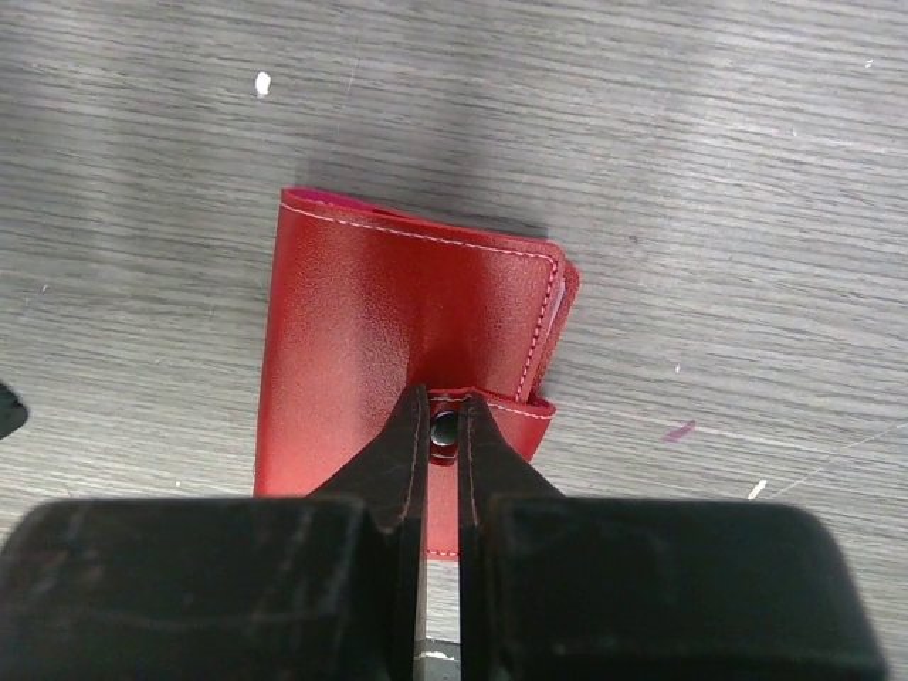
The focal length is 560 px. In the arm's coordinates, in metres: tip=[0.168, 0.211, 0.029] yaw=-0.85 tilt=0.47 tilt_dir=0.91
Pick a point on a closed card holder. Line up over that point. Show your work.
Closed card holder: at (413, 342)
Going straight down, the gripper lands at: (445, 407)
Gap right in the image ≈ -0.008 m
Gap up in the image ≈ 0.019 m
Image right, in the arm's axes = (cos(yaw), sin(yaw)) = (cos(-0.85), sin(-0.85)) = (0.660, -0.751)
Image up, in the arm's axes = (-sin(yaw), cos(yaw)) = (0.751, 0.660)
Move = gap right × image right + gap up × image up = -0.008 × (0.660, -0.751) + 0.019 × (0.751, 0.660) = (0.009, 0.019) m
New position = tip + move = (0.168, 0.211) + (0.009, 0.019) = (0.177, 0.230) m
Distance to move = √(0.009² + 0.019²) = 0.021 m
Already lined up (within 0.02 m)? 0.021 ≥ 0.02, so no
